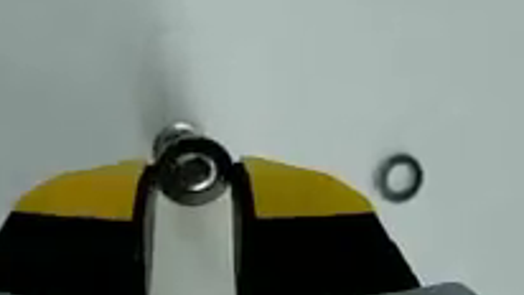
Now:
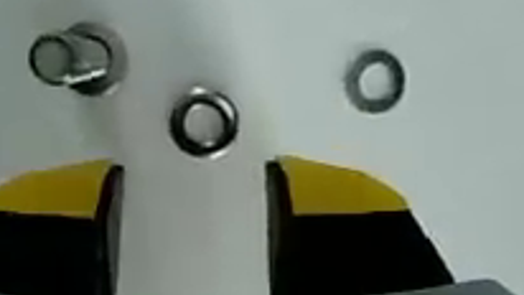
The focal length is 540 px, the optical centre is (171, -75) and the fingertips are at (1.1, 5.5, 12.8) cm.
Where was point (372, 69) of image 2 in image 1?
[397, 169]
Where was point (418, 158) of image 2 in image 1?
[428, 231]
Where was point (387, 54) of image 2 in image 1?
[409, 157]
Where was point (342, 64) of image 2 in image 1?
[372, 166]
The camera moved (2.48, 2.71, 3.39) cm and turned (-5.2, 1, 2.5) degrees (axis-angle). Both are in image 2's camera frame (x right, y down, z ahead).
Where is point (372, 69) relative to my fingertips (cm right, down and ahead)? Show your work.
Same point in image 1: (397, 169)
Lens distortion: too large to triangulate
Depth by eye ≈ 15.1 cm
Right of the camera ≈ 6.1 cm
Down from the camera ≈ 4.4 cm
From the fingertips = (right, down, depth) - fingertips = (6.1, 4.4, 15.1) - (1.1, 5.5, 12.8) = (5.0, -1.1, 2.3) cm
Would closing now pinch that exact spot? no
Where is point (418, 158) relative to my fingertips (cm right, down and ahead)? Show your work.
Same point in image 1: (428, 231)
Lens distortion: too large to triangulate
Depth by eye ≈ 14.4 cm
Right of the camera ≈ 7.7 cm
Down from the camera ≈ 7.3 cm
From the fingertips = (right, down, depth) - fingertips = (7.7, 7.3, 14.4) - (1.1, 5.5, 12.8) = (6.6, 1.8, 1.6) cm
Would closing now pinch that exact spot? no
